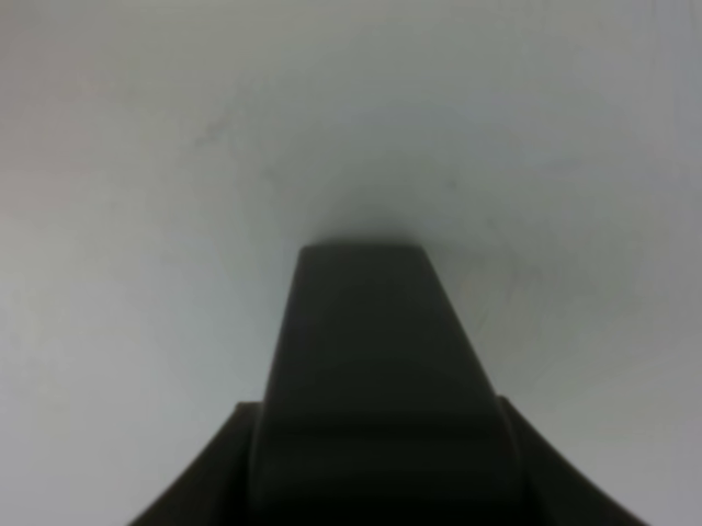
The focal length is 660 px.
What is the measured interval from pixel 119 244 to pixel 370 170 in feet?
0.23

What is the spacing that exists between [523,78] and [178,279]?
10.7 cm

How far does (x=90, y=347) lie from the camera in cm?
18.7

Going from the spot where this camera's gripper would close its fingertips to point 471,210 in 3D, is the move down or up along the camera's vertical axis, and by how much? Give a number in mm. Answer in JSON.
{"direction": "up", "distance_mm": 46}

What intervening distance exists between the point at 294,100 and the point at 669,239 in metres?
0.11

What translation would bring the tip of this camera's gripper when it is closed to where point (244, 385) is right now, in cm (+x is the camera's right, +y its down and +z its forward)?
(-3.5, 0.3, 7.2)

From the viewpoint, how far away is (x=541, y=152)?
0.580 feet

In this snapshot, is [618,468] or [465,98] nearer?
[465,98]

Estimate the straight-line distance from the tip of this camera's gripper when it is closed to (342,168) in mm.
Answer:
81

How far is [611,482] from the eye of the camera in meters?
0.20

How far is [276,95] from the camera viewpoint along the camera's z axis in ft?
0.56

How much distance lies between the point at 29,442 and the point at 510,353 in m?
0.14

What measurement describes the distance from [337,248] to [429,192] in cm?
2.9

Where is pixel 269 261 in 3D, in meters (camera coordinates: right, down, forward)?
(-0.022, -0.002, 0.182)

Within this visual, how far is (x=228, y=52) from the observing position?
16.8cm

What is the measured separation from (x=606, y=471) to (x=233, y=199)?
0.14 m

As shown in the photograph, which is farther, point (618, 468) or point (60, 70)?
point (618, 468)

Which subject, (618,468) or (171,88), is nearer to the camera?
(171,88)

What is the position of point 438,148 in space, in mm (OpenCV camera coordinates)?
(23, -32, 175)

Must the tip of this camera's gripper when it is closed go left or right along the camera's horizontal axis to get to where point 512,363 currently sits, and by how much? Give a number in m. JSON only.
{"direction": "right", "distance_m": 0.042}

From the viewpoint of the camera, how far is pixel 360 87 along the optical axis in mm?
171

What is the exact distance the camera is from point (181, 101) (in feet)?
0.56

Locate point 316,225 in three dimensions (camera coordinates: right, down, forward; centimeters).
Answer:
(-0.9, -1.2, 18.0)

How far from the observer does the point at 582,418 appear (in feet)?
0.65

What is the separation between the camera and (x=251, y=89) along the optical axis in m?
0.17
